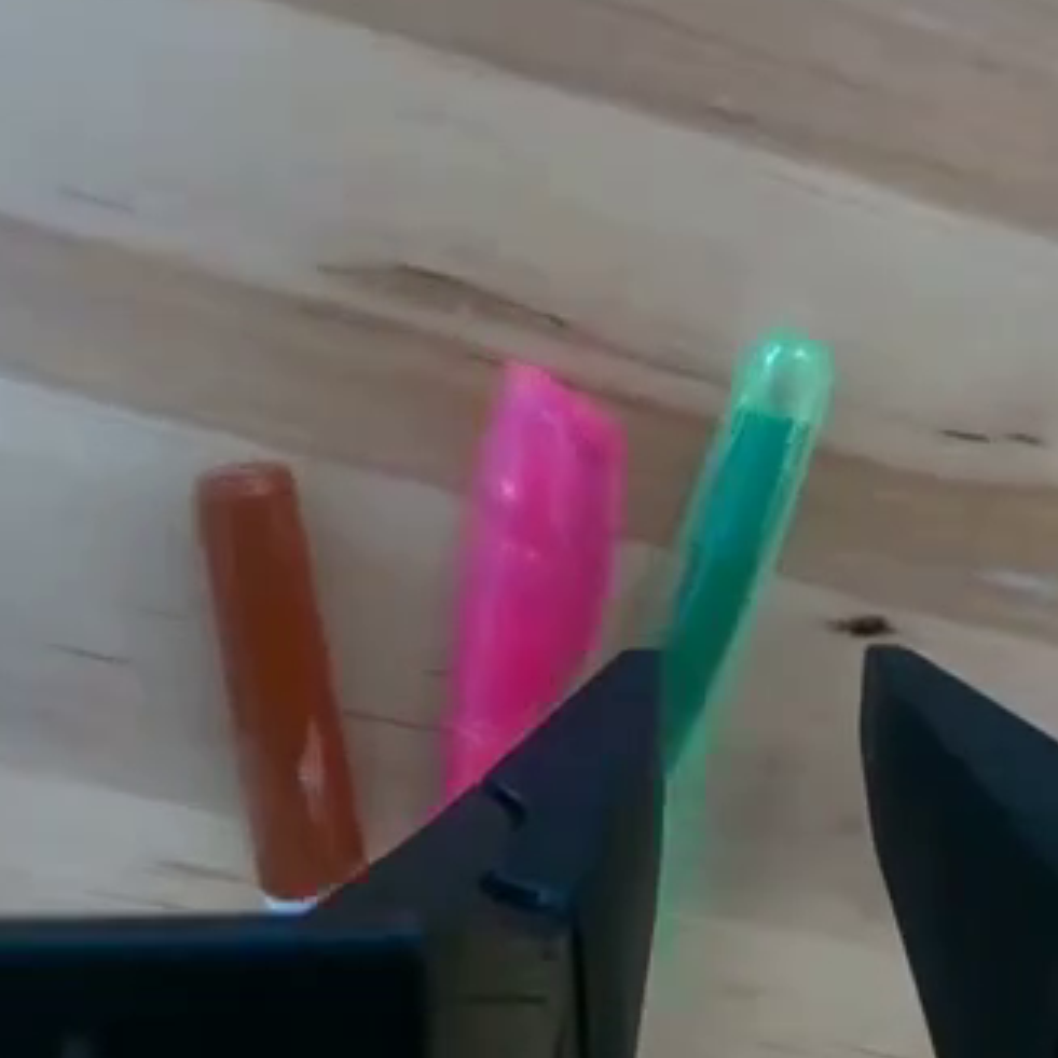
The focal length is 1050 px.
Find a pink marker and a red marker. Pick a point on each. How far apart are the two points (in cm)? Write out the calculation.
Pink marker: at (525, 574), depth ≈ 11.2 cm
Red marker: at (279, 687), depth ≈ 11.1 cm
Offset across the image ≈ 2.9 cm
Depth offset = 11.2 - 11.1 = 0.1 cm
Distance = sqrt(offset across the image^2 + depth offset^2) = sqrt(2.9^2 + 0.1^2) = 2.9 cm
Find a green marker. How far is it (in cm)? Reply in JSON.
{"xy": [729, 561], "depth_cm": 11.6}
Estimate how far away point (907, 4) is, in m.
0.106
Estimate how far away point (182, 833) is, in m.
0.118
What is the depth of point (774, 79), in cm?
10.6
